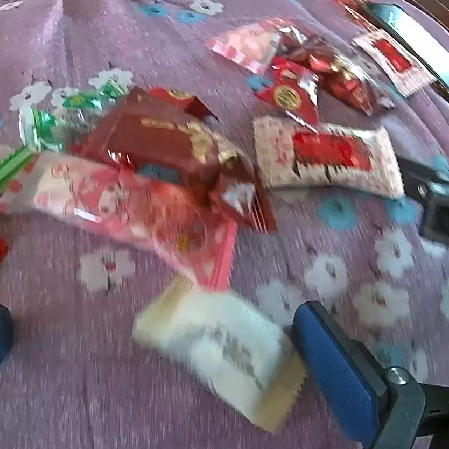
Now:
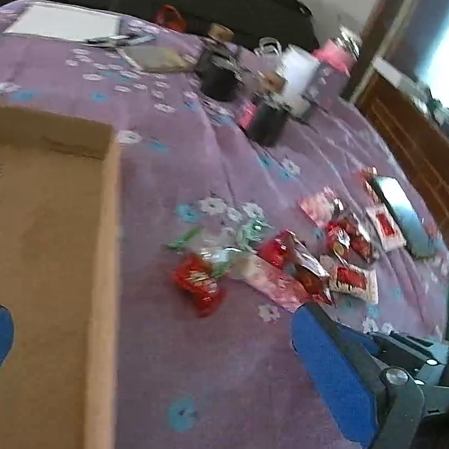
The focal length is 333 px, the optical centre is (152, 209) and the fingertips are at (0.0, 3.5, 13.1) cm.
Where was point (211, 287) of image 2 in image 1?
out of view
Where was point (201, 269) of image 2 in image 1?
out of view
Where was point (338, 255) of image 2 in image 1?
[288, 110]
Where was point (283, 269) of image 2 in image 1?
[137, 168]
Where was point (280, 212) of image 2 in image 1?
[170, 68]
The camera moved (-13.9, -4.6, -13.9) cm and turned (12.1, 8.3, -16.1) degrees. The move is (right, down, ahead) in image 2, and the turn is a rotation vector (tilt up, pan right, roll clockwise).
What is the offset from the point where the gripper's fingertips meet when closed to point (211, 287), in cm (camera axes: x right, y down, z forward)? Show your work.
In image 1: out of view, so can't triangulate
Depth by eye ~ 23.4 cm
Right of the camera ~ 4.3 cm
Down from the camera ~ 5.7 cm
Offset = (right, down, depth) - fingertips = (4.3, 5.7, 23.4) - (0.0, 3.5, 13.1) = (4.3, 2.2, 10.3) cm
Would the fingertips close on that exact spot? no
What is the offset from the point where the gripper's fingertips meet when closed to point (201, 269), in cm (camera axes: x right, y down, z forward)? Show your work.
In image 1: out of view, so can't triangulate
Depth by eye ~ 24.2 cm
Right of the camera = (x - centre x) * depth / focal length = (201 - 152) * 24.2 / 333 = 3.6 cm
Down from the camera = (y - centre y) * depth / focal length = (269 - 209) * 24.2 / 333 = 4.4 cm
Offset = (right, down, depth) - fingertips = (3.6, 4.4, 24.2) - (0.0, 3.5, 13.1) = (3.6, 0.9, 11.1) cm
Would the fingertips close on that exact spot? no
